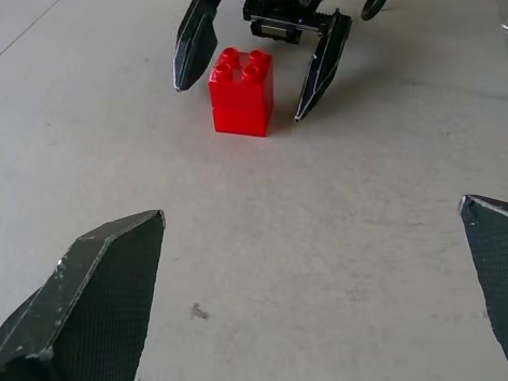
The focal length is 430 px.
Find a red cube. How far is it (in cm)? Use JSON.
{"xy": [241, 93], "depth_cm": 24.4}
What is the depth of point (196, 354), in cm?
17.3
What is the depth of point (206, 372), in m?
0.17
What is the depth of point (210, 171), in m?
0.24
